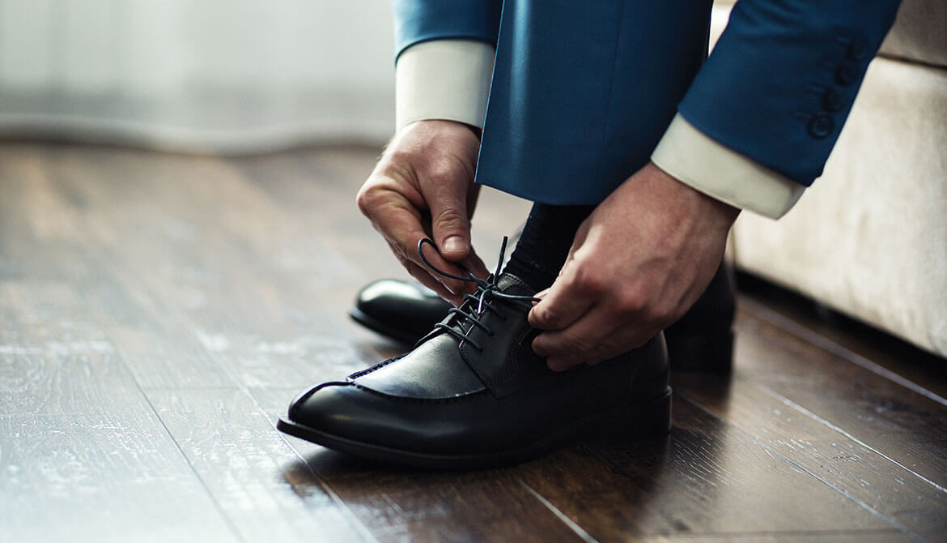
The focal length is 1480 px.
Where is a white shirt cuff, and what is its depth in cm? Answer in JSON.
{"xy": [724, 173], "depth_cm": 100.3}
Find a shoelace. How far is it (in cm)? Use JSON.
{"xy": [477, 297], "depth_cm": 111.7}
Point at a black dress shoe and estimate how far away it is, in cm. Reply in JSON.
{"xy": [484, 393], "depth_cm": 107.7}
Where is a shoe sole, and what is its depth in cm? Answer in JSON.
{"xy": [569, 435], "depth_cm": 111.4}
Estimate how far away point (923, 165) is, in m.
1.38
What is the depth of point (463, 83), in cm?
121.7
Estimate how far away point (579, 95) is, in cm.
105.9
